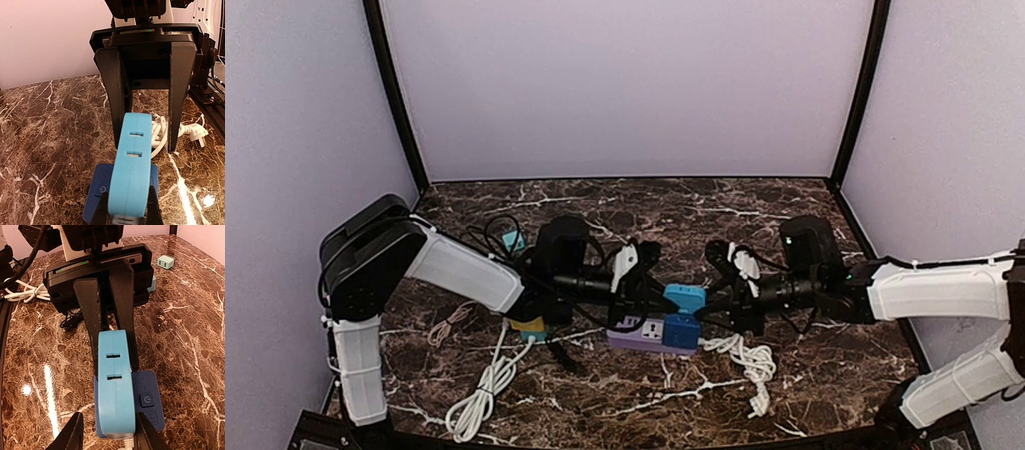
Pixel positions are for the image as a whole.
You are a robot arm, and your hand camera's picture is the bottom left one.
[request] Farther one, pixel (43, 301) or pixel (173, 266)?
[reply] pixel (173, 266)
[request] What's the depth of pixel (33, 312) in this frame?
[reply] 348 mm
[request] When you look at this picture and think about how far things are from the camera, which would you say is nearer, the plug seen at (114, 379) or the small teal adapter seen at (166, 261)?
[reply] the plug
[request] From where this photo was taken, how far away is pixel (212, 368)?
[reply] 235 mm
